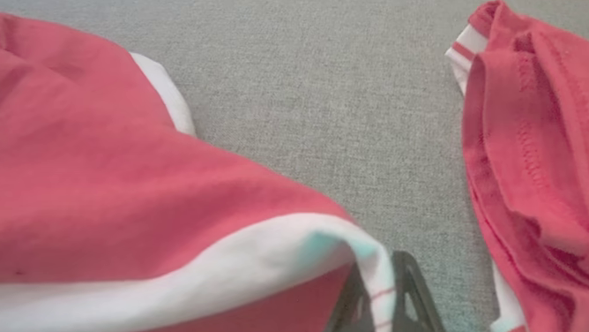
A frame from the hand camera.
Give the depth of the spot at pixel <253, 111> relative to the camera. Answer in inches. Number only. 8.1
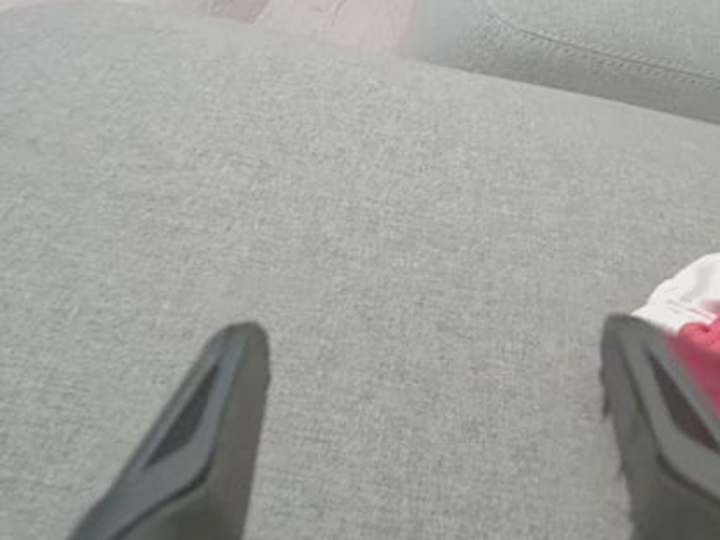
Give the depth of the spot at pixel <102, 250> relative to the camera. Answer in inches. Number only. 10.5
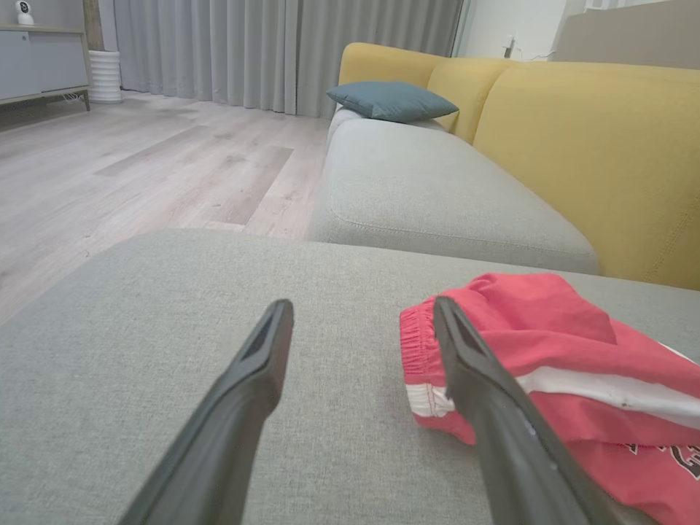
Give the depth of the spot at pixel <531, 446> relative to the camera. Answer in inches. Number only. 2.3
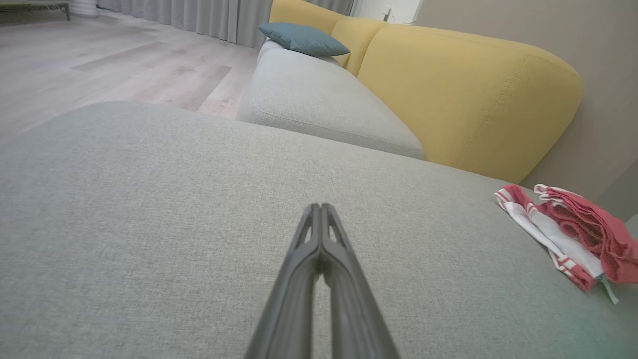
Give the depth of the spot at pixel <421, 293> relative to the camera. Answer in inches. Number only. 8.9
